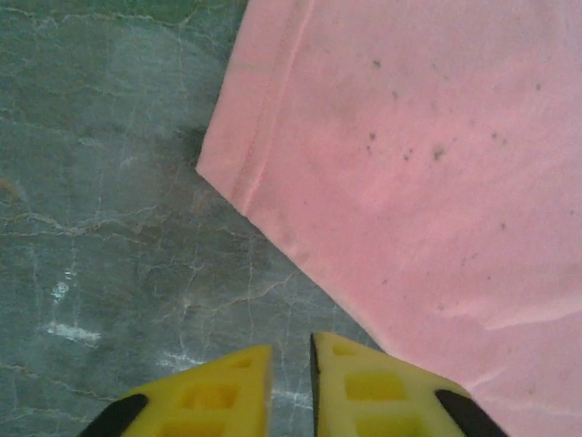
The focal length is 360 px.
wrist image vertical delta from the gripper axis to the pink cloth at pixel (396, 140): 0.036m up
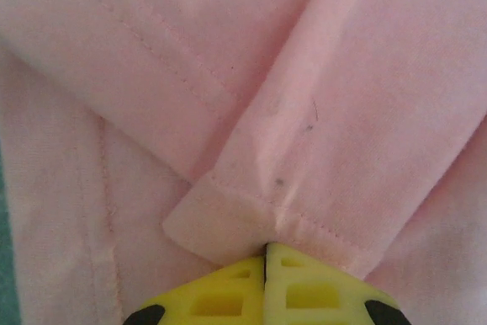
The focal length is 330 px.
wrist image vertical delta from the gripper axis to the pink cloth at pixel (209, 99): 0.045m up
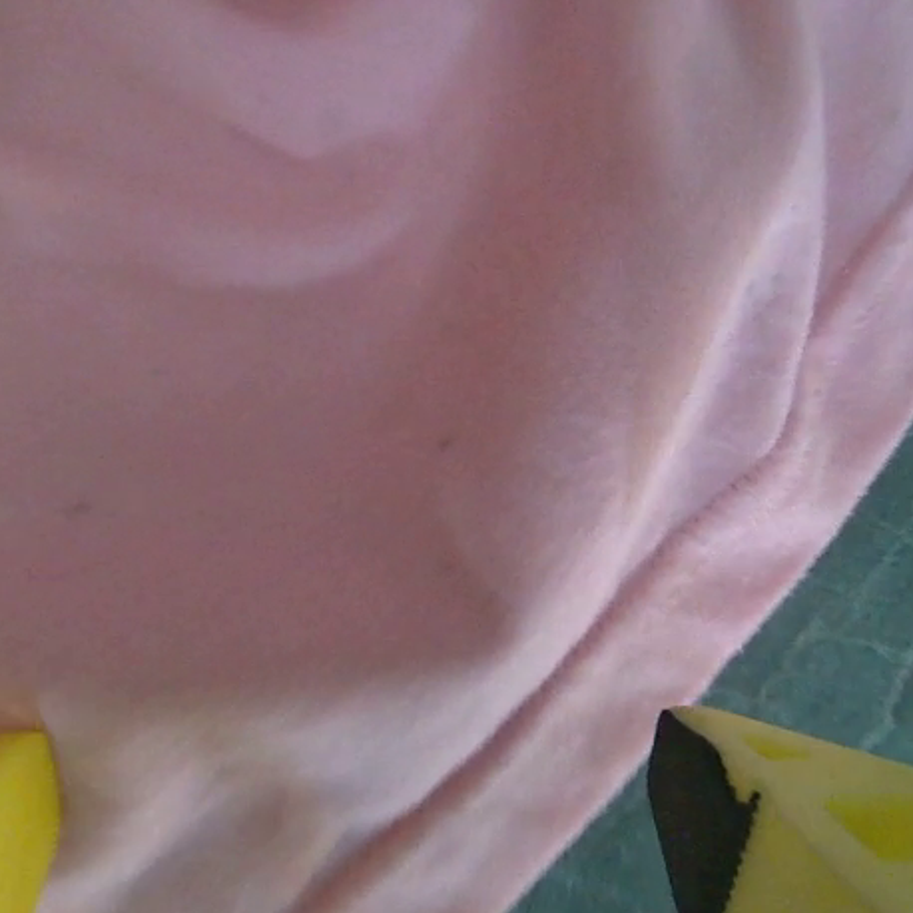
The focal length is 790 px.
wrist image vertical delta from the gripper axis to the pink cloth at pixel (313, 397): 0.034m up
